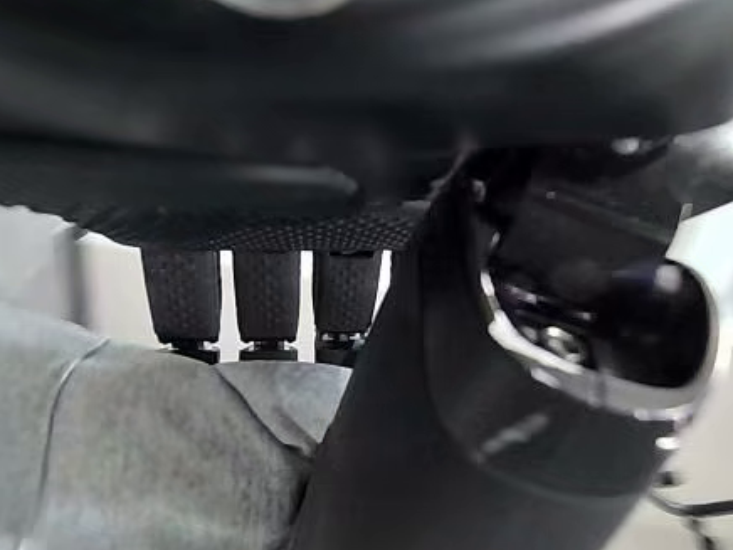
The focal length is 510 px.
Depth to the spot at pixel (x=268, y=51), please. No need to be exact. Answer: 2 in
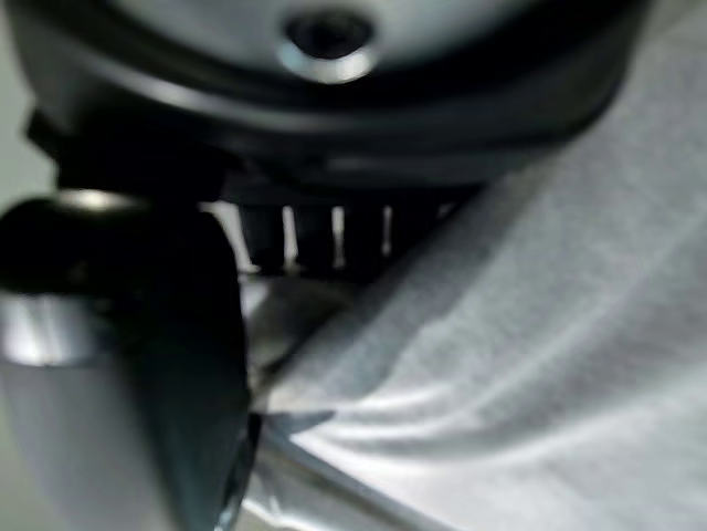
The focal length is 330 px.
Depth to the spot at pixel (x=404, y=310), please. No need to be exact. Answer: 4 in
